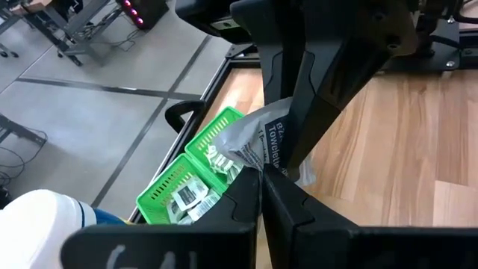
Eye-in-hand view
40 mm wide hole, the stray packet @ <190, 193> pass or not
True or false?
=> False.
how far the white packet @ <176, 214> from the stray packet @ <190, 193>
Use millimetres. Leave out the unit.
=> 41
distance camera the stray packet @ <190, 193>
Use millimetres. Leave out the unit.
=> 407
